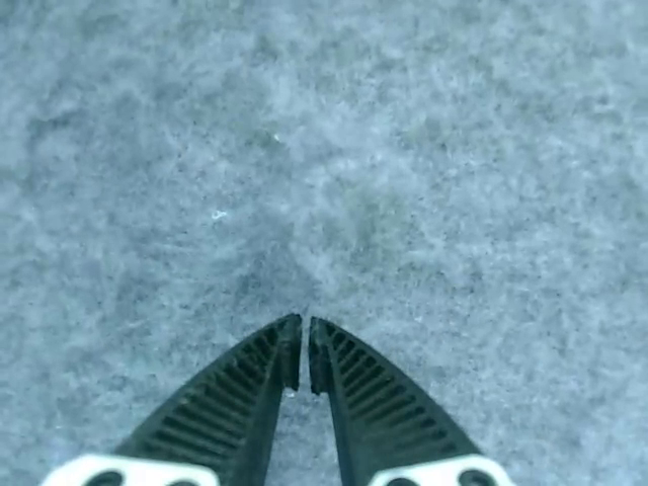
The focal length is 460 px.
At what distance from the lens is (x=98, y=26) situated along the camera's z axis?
15.4cm

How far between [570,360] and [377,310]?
0.056 meters

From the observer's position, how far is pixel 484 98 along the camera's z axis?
142 mm

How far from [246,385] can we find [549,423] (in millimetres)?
85

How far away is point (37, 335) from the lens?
14.0 cm

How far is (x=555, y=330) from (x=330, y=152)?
0.084 m

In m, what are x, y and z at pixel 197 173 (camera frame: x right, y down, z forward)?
(-0.043, -0.022, 0.145)

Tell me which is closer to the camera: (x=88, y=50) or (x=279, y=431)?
(x=279, y=431)

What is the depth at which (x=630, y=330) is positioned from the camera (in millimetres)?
129

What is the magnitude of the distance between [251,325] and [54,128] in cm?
9.2

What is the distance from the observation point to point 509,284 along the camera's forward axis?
5.25 inches

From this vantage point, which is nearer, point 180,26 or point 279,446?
point 279,446

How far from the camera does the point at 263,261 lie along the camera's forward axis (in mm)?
139

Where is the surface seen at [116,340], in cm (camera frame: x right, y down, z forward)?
(-6.6, 2.9, 13.8)

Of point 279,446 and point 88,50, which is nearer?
point 279,446

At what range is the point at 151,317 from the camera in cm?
13.9

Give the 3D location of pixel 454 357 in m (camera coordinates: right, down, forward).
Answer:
(0.034, 0.033, 0.131)

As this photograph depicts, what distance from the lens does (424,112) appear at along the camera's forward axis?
5.61 inches

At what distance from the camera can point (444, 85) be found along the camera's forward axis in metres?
0.143

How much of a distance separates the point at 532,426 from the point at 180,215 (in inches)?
4.72
